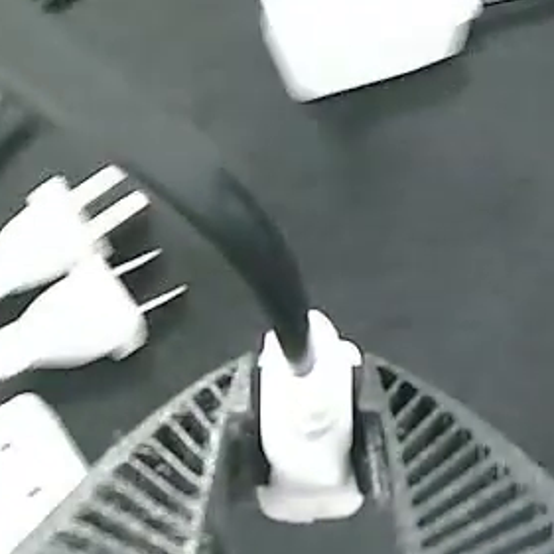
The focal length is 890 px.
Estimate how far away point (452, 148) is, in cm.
25.1
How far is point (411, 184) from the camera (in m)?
0.24
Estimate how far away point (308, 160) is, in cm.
24.5
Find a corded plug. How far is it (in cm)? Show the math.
Pixel: (302, 448)
Endpoints: (259, 416), (353, 416)
Apparent size = 353 − 259 = 94 px
Physical size ≈ 1.3 cm
Depth = focal length × physical size / apparent size = 890 × 1.3 / 94 = 12.3 cm
